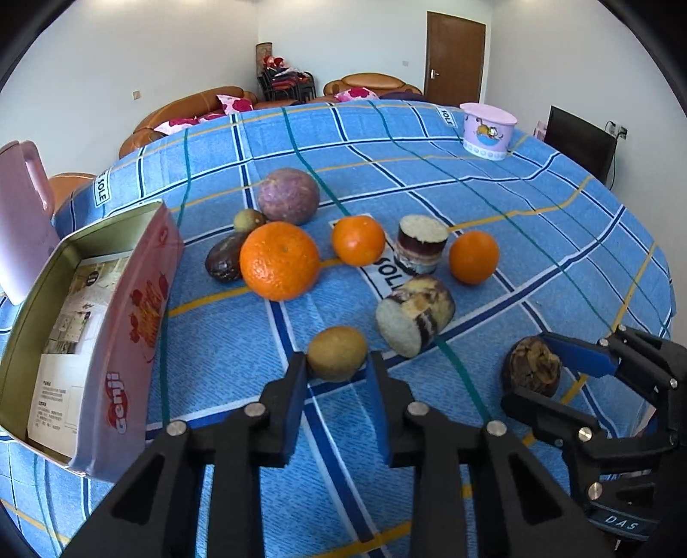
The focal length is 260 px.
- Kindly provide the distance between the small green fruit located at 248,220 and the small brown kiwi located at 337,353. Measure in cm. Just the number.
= 12.8
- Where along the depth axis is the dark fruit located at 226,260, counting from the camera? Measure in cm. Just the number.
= 15.4
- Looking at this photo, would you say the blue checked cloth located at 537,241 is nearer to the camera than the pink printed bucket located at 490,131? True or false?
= True.
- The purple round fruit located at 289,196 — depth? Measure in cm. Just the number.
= 18.0
